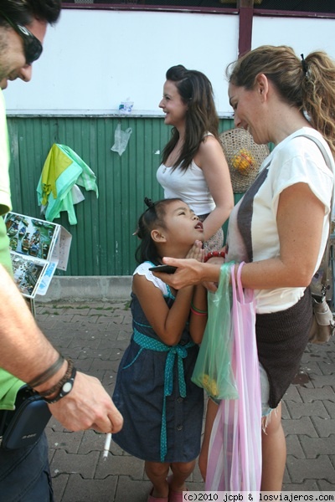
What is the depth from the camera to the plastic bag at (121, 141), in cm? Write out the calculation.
Edges: (129, 127), (119, 156)
Physical span parallel to the image plane ~ 35.0 cm
Span in pixels = sqrt((129 - 119)**2 + (156 - 127)**2) = 31 px
Focal length ~ 460 px
Depth = focal length * physical span / span in pixels = 460 * 35.0 / 31 = 519.4 cm
